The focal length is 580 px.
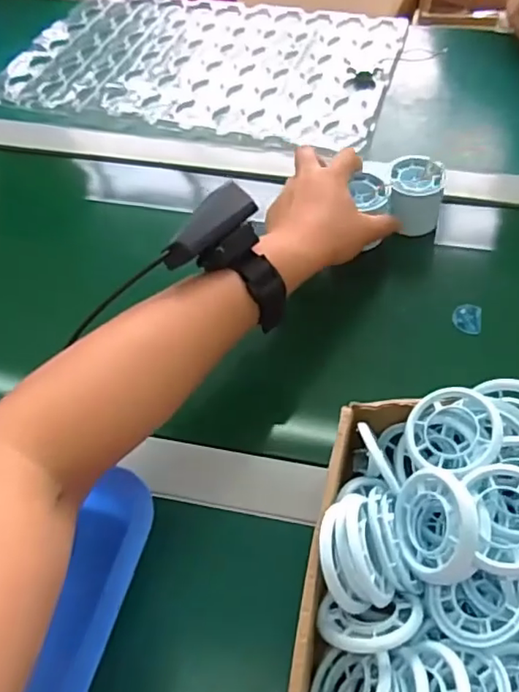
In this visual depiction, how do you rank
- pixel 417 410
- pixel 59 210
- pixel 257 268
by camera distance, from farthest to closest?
1. pixel 59 210
2. pixel 257 268
3. pixel 417 410

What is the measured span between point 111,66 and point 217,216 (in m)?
0.464

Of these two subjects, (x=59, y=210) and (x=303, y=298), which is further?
(x=59, y=210)

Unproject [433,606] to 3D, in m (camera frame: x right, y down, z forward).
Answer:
(0.096, 0.143, 0.308)

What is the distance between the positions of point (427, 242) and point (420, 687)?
1.310 ft

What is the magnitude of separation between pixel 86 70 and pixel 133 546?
610mm

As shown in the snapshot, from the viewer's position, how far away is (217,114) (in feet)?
2.154

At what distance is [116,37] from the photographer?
780 millimetres

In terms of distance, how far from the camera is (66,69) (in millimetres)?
736

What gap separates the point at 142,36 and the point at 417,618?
0.764 m

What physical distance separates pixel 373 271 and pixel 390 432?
21.5 centimetres

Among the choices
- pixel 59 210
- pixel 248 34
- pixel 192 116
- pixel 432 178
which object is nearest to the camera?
pixel 432 178

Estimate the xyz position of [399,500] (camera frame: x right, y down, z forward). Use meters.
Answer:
(0.082, 0.089, 0.326)

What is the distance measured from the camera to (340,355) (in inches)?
21.42

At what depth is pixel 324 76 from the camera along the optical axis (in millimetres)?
679

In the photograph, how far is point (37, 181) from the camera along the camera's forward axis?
177.5 centimetres

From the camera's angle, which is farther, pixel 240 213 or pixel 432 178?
pixel 432 178

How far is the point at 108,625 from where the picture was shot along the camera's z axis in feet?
1.116

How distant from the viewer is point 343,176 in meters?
0.474

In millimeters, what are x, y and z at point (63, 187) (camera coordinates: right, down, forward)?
(-577, -476, 1814)

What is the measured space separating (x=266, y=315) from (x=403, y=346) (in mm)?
204

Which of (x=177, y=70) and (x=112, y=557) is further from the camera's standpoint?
(x=177, y=70)

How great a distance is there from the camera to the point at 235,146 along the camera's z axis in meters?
0.634
